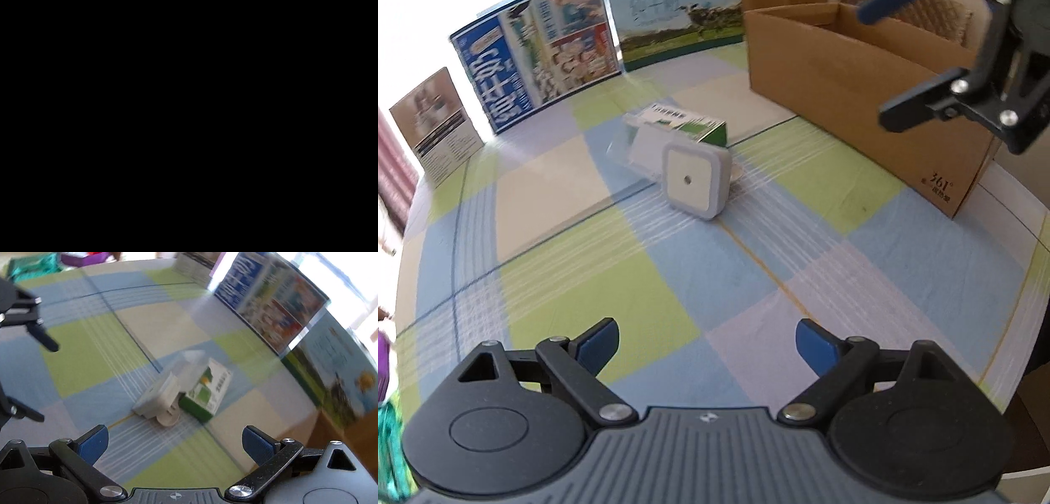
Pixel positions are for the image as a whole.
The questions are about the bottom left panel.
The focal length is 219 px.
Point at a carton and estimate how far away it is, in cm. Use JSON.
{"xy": [206, 391], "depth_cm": 32.9}
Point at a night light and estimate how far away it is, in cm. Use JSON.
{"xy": [159, 397], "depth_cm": 26.8}
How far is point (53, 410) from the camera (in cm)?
24.5
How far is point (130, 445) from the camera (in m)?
0.262
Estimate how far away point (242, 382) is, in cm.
42.1
